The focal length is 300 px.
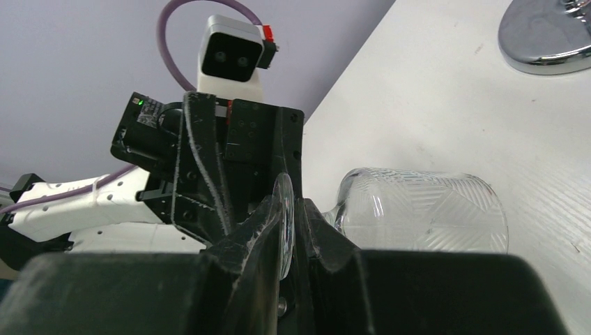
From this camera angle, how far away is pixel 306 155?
0.646 meters

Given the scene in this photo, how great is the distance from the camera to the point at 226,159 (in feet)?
0.731

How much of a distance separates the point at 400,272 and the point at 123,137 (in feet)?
0.964

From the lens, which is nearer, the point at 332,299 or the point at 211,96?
the point at 332,299

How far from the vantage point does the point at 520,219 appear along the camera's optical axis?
288mm

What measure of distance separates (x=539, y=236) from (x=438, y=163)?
5.38 inches

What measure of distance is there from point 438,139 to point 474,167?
0.225 ft

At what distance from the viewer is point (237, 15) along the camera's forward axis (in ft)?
1.924

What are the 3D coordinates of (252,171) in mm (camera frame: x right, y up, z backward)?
(-31, -4, -229)

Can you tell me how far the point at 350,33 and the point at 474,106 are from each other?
38.2cm

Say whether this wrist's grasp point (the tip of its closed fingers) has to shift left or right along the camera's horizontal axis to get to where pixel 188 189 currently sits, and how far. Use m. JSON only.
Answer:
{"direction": "left", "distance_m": 0.072}

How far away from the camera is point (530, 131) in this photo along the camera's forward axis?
311 millimetres

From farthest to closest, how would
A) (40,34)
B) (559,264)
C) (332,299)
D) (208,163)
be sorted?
(40,34) → (559,264) → (208,163) → (332,299)

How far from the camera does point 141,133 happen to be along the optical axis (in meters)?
0.276

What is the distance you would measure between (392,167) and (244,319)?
41.6 centimetres

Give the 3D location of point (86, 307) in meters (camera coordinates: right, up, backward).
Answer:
(-0.021, -0.014, -0.030)

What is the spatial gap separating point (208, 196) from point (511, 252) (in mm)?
284

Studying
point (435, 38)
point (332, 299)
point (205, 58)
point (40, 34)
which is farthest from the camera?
point (40, 34)

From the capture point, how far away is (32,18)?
511mm

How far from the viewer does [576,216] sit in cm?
25.7

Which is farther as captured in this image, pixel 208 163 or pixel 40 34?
pixel 40 34

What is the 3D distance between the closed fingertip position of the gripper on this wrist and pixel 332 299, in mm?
101

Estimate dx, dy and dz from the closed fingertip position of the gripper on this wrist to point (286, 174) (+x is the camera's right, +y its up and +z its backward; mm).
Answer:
(-2, 13, -67)

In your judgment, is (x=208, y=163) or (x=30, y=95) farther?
(x=30, y=95)

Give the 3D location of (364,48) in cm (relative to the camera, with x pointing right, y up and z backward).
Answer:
(14.9, 24.6, -62.7)

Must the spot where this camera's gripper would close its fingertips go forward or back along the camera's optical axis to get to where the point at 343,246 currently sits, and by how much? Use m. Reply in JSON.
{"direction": "back", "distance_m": 0.065}

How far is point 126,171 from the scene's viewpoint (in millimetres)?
366
